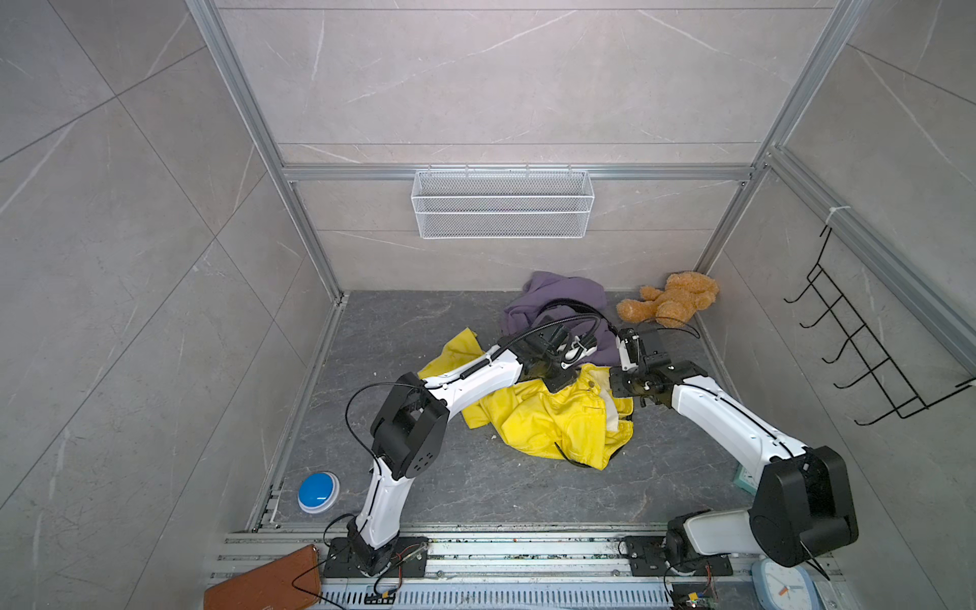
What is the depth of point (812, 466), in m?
0.459
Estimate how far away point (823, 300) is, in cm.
76.7
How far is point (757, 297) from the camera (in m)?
0.983
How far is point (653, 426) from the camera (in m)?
0.940
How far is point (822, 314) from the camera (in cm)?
76.4
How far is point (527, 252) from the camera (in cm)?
115.4
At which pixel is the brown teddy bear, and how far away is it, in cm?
(684, 295), 110.9 cm
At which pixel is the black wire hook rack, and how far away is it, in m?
(822, 286), 0.775 m
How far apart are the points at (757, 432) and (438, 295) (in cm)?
94.7
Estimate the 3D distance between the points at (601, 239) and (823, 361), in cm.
59.9
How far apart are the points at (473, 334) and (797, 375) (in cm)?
80.1
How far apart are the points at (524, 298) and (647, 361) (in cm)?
55.4
